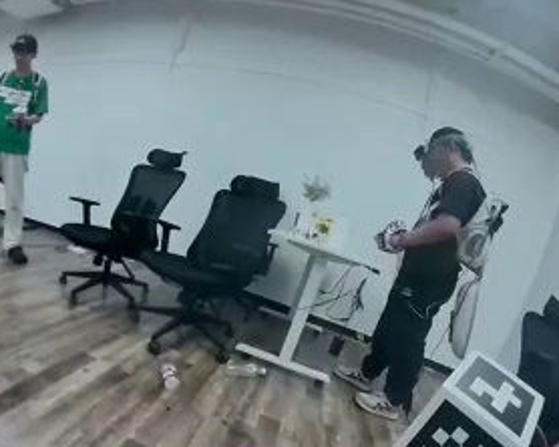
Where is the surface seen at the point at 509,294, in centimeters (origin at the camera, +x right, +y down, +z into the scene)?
(210.5, 51.1, 245.6)

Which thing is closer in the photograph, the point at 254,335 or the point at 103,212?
the point at 254,335

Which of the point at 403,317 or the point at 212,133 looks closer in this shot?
the point at 403,317

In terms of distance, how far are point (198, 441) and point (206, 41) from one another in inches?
136.03

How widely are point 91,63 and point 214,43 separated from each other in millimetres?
1498

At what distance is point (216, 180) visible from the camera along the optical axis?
2916 millimetres

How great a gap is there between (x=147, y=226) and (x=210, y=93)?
1.598 metres

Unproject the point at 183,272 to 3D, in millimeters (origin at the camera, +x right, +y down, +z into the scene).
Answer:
(-470, 231, 1449)

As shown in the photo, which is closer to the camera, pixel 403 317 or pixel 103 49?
pixel 403 317

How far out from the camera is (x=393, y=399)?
1.605 m

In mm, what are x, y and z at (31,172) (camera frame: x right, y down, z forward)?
(-3052, -848, 3237)

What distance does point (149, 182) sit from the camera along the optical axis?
86.80 inches

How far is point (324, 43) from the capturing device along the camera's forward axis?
289.1 cm

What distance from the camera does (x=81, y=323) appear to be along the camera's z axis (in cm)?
139.6

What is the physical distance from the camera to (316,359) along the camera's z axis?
1980 millimetres

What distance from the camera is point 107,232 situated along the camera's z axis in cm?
195.2

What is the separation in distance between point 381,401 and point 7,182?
10.195ft

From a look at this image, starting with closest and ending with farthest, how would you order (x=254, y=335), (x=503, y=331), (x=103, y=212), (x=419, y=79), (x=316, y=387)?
(x=316, y=387) → (x=254, y=335) → (x=503, y=331) → (x=419, y=79) → (x=103, y=212)

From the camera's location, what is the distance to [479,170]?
263.8cm

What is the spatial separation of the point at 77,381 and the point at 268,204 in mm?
1661

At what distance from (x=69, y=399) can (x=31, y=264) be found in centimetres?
170.6

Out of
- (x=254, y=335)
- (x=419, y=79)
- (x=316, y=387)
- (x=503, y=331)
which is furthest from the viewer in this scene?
(x=419, y=79)

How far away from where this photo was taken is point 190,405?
1.057 metres
